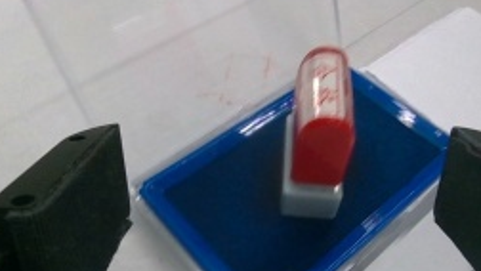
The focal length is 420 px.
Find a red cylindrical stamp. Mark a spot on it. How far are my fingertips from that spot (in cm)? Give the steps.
Where the fingertips would meet: at (274, 171), depth: about 10.8 cm
Red cylindrical stamp: at (325, 102), depth: about 13.9 cm
Ahead = object depth - fingertip depth = 13.9 - 10.8 = 3.1 cm
Right of the fingertips: about 1.9 cm
Down from the fingertips: about -2.5 cm
Straight-line distance = sqrt(ahead^2 + right^2 + down^2) = sqrt(3.1^2 + 1.9^2 + (-2.5)^2) = 4.4 cm
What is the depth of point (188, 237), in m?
0.167
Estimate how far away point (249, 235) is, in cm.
17.0
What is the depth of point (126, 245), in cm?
18.1
